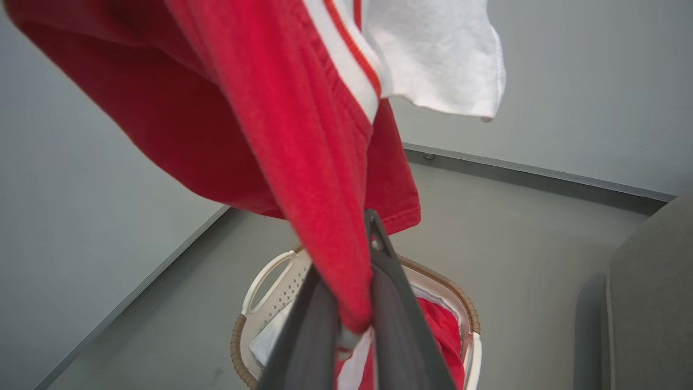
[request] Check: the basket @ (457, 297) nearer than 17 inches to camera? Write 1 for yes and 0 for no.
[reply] 1
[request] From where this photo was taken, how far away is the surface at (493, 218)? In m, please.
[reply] The distance from the camera to the surface at (493, 218) is 0.591 meters.
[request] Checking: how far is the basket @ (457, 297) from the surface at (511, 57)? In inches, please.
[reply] Measured in 3D, the distance from the basket @ (457, 297) to the surface at (511, 57) is 17.2 inches.
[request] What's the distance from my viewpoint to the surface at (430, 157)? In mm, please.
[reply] From where the picture was taken, the surface at (430, 157) is about 758 millimeters away.
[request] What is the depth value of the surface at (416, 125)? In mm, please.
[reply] The camera sees the surface at (416, 125) at a depth of 663 millimeters.
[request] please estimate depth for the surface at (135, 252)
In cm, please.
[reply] Looking through the camera, the surface at (135, 252) is about 49.7 centimeters away.
